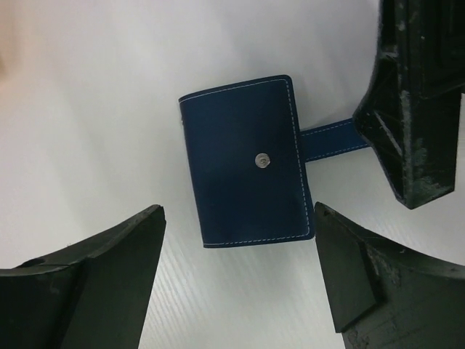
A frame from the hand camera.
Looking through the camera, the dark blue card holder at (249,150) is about eighteen centimetres away.
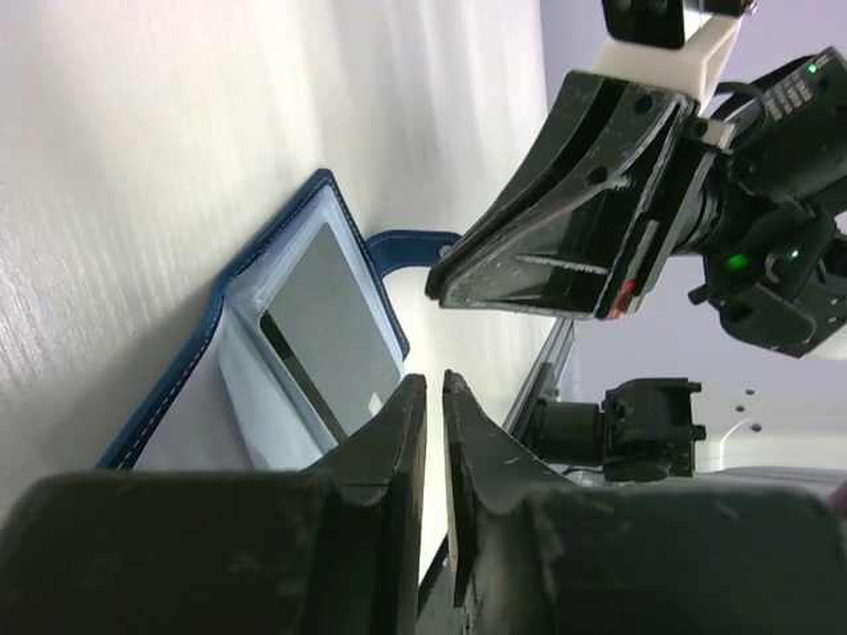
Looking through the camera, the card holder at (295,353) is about eighteen centimetres away.
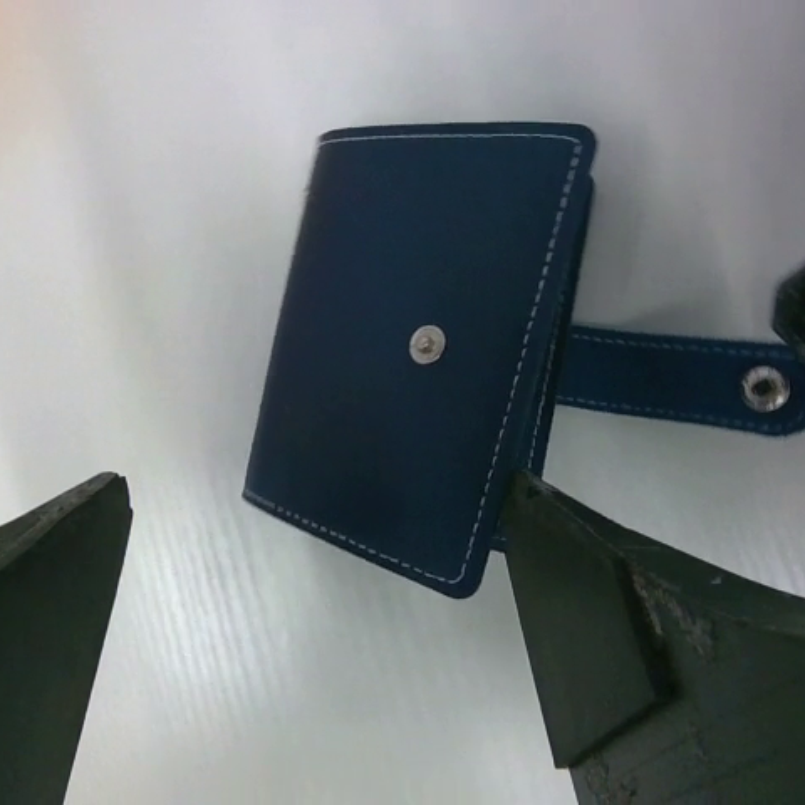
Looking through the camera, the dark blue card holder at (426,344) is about fifteen centimetres away.
